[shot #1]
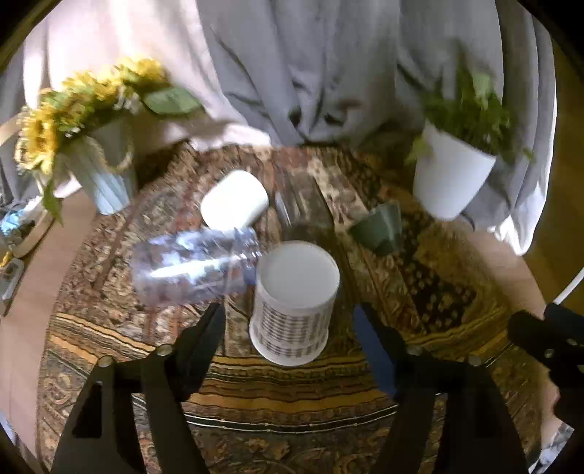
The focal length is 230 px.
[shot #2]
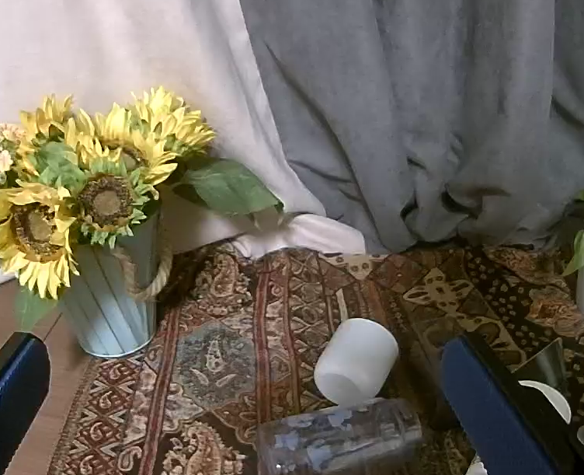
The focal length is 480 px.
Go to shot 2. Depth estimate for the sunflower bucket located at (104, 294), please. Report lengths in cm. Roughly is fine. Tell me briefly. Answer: That's 44 centimetres.
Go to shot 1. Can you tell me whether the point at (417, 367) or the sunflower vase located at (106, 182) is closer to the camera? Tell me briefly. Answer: That would be the point at (417, 367).
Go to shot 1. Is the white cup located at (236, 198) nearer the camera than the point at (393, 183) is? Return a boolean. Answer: True
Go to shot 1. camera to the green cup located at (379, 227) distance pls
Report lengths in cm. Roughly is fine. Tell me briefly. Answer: It's roughly 24 centimetres from the lens.
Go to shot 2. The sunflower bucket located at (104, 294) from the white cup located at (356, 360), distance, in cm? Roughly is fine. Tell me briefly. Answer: I'd say 25 centimetres.
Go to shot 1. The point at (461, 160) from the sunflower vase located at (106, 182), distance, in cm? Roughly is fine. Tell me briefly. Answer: 56 centimetres or so.
